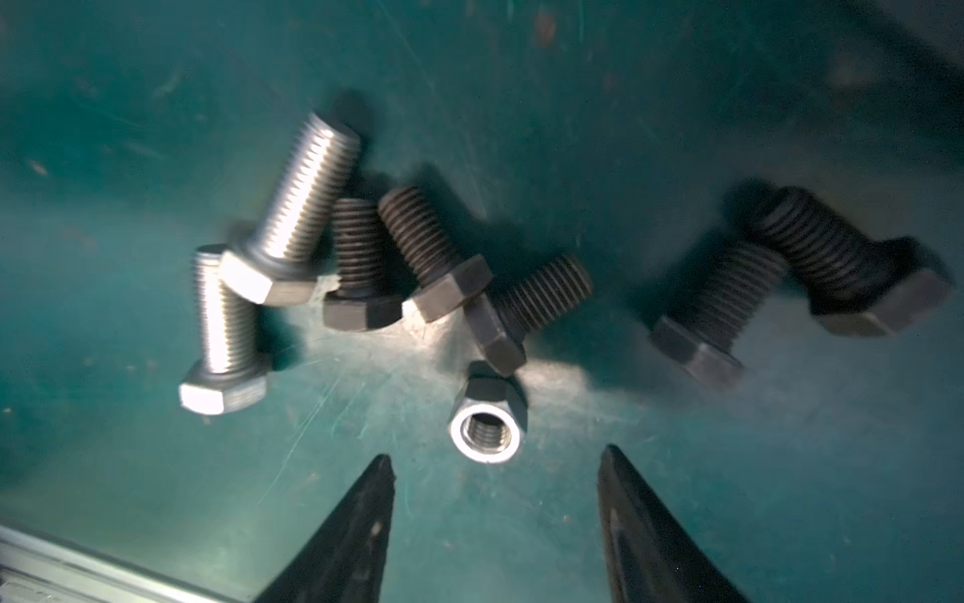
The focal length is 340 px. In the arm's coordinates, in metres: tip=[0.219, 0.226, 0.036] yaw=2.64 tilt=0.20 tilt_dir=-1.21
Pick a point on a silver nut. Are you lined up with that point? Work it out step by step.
Silver nut: pixel (485, 425)
Going straight down, the gripper lands at: (490, 438)
Error right in the image ≈ -0.002 m
Error up in the image ≈ 0.001 m
Image right, in the arm's axes = (cos(yaw), sin(yaw)) = (cos(2.64), sin(2.64)) = (-0.877, 0.481)
Image up, in the arm's axes = (-sin(yaw), cos(yaw)) = (-0.481, -0.877)
Move = error right × image right + error up × image up = -0.002 × (-0.877, 0.481) + 0.001 × (-0.481, -0.877) = (0.001, -0.002) m
Target = tip + move = (0.219, 0.226) + (0.001, -0.002) = (0.220, 0.224) m
Distance to move = √(0.001² + (-0.002)²) = 0.002 m
Lined up (within 0.02 m)? 0.002 < 0.02, so yes
